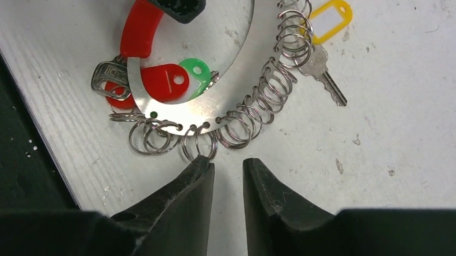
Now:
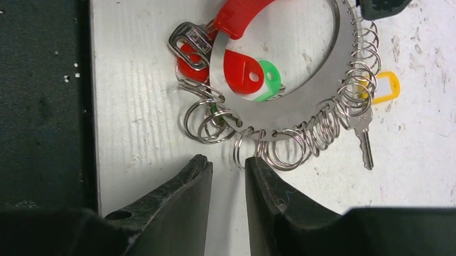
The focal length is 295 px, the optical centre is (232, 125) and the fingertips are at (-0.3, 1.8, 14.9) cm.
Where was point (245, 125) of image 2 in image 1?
[186, 126]
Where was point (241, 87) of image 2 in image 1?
[170, 94]
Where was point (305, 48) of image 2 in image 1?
[225, 25]
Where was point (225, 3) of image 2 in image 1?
[123, 31]
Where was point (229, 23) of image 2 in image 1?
[134, 47]
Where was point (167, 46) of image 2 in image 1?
[93, 91]
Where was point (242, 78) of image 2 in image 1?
[169, 85]
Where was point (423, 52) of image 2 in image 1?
out of view
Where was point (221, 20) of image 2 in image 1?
[125, 48]
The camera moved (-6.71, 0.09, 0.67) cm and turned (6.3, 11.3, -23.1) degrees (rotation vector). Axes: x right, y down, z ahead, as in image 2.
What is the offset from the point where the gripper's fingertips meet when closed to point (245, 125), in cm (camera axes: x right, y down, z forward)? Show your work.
In image 1: (186, 126)
Lens distortion: small
With the camera's turn undone = (186, 126) rotated by (-6.3, -11.3, 23.1) degrees = (122, 127)
Disparity in x = 122 - 245 = -123 px
Pixels from centre = 122 - 232 = -110 px
Depth = (focal length * move right - pixels from centre * move ahead) / disparity = (295 * (-6.71) - (-110) * 0.67) / (-123) = (-1979.45 - (-73.7)) / (-123) = -1905.75 / (-123) = 15.5 cm
Right of the camera = (x - centre x) * depth / focal length = (245 - 232) * 15.5 / 295 = 0.7 cm
Down from the camera = (y - centre y) * depth / focal length = (125 - 125) * 15.5 / 295 = 0.0 cm
Offset = (right, down, depth) - fingertips = (0.7, 0.0, 15.5) - (-0.3, 1.8, 14.9) = (1.0, -1.8, 0.6) cm
If I closed now, would that point be between the fingertips? no
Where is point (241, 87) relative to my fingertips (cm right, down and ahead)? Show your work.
In image 1: (170, 94)
Lens distortion: small
With the camera's turn undone = (170, 94) rotated by (-6.3, -11.3, 23.1) degrees = (120, 90)
Disparity in x = 120 - 241 = -121 px
Pixels from centre = 120 - 232 = -112 px
Depth = (focal length * move right - pixels from centre * move ahead) / disparity = (295 * (-6.71) - (-112) * 0.67) / (-121) = (-1979.45 - (-75.04)) / (-121) = -1904.41 / (-121) = 15.7 cm
Right of the camera = (x - centre x) * depth / focal length = (241 - 232) * 15.7 / 295 = 0.5 cm
Down from the camera = (y - centre y) * depth / focal length = (87 - 125) * 15.7 / 295 = -2.0 cm
Offset = (right, down, depth) - fingertips = (0.5, -2.0, 15.7) - (-0.3, 1.8, 14.9) = (0.8, -3.8, 0.8) cm
If I closed now, would that point be between the fingertips? no
